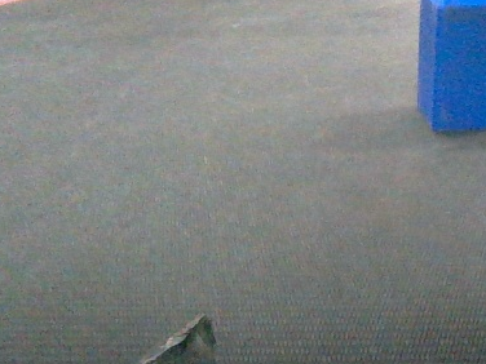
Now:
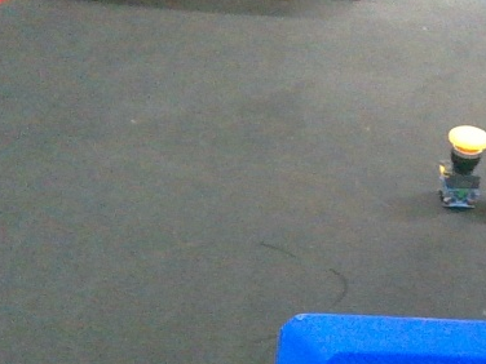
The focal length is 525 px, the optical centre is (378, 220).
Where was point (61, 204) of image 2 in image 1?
[169, 70]
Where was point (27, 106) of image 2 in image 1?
[121, 24]
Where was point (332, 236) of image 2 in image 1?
out of view
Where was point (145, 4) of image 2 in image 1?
out of view
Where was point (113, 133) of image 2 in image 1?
[215, 33]
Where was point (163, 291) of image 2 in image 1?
[308, 116]
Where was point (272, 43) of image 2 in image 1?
out of view
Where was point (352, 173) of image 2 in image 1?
out of view
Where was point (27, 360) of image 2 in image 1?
[150, 167]
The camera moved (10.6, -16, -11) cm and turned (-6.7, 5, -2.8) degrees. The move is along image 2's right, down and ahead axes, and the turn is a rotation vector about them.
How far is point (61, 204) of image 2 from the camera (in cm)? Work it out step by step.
Match in image 1: (169, 70)
Lens distortion: small
With the camera's turn undone = (169, 70) rotated by (6.7, -5, 2.8) degrees = (113, -19)
Shift in y = -19 - 204 = -223 px
Pixels from centre = -19 - 220 = -239 px
Depth = (focal length · move down - pixels from centre · move ahead) / shift = (525 · (-16) - (-239) · (-11)) / (-223) = (-8400 - 2629) / (-223) = -11029 / (-223) = 49.5 cm
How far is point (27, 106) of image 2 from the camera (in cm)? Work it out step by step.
Match in image 1: (121, 24)
Lens distortion: small
With the camera's turn undone = (121, 24) rotated by (6.7, -5, 2.8) degrees = (58, -77)
Shift in y = -77 - 106 = -183 px
Pixels from centre = -77 - 220 = -297 px
Depth = (focal length · move down - pixels from centre · move ahead) / shift = (525 · (-16) - (-297) · (-11)) / (-183) = (-8400 - 3267) / (-183) = -11667 / (-183) = 63.8 cm
